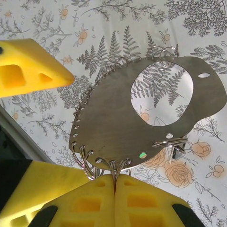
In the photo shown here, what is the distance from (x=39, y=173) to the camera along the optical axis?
143 millimetres

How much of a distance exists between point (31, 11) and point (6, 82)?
1.017 feet

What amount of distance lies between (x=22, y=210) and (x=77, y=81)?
19.9cm

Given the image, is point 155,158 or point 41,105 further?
point 41,105

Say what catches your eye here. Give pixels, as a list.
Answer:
- keyring (115, 123)

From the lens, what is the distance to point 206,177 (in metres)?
0.200

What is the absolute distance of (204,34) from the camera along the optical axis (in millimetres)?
204

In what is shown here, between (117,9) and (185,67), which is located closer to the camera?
(185,67)

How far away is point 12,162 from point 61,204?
0.390ft

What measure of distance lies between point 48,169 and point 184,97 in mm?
161

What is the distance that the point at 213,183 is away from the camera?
19.7cm

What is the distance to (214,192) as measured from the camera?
0.643 ft

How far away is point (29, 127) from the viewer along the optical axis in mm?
324

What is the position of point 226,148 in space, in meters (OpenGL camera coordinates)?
(0.118, -0.036, -0.192)

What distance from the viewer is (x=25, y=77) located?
9.1 cm

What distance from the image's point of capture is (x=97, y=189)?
0.244ft

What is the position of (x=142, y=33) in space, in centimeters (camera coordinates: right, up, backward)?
(3.7, 10.3, -23.6)

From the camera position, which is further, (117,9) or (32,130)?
(32,130)
